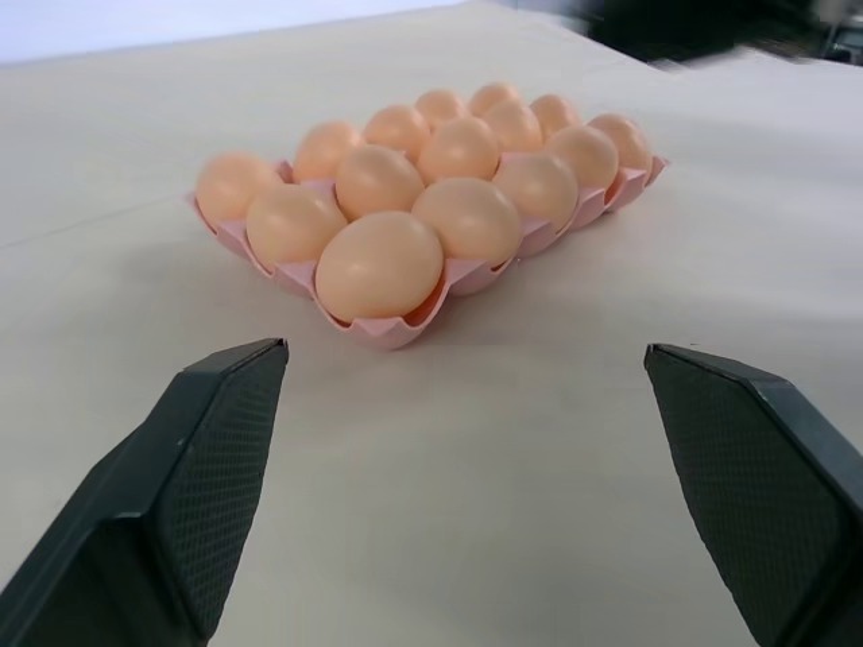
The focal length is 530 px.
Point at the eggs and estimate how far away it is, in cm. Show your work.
Pixel: (379, 264)
Endpoints: (316, 271), (444, 259)
Size in pixels = √((444 − 316)² + (271 − 259)²) = 129 px
True size ≈ 4.3 cm
Distance = focal length × true size / size in pixels = 530 × 4.3 / 129 = 17.7 cm
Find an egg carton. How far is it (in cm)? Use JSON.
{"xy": [389, 328], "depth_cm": 17.5}
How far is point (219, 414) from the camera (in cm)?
7.0
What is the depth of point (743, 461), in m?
0.072
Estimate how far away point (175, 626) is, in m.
0.064
